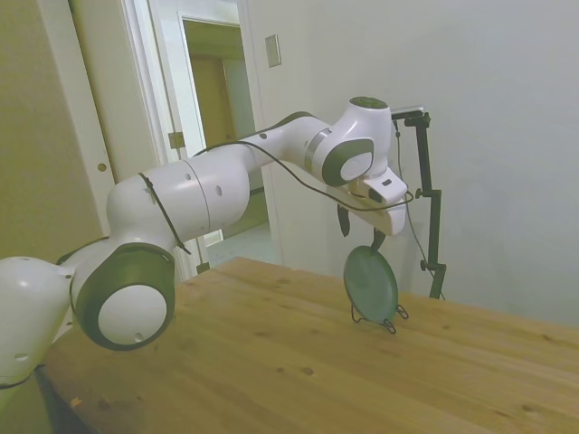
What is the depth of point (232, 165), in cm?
47.8
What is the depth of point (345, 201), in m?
0.778
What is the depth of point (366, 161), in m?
0.604
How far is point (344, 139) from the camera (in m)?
0.579
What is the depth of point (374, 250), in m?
0.785
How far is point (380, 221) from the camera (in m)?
0.711
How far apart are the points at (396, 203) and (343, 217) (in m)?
0.173
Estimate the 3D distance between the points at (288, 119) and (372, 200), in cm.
22.2
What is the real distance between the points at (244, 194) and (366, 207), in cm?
32.7
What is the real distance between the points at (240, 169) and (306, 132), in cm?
18.5
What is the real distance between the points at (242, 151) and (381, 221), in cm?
31.9
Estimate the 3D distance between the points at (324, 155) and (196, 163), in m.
0.216
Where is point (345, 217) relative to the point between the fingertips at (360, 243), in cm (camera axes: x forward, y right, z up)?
-1.7, -3.9, 6.2
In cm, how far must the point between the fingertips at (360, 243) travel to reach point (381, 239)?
7.6
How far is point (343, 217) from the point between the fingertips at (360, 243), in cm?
7.6
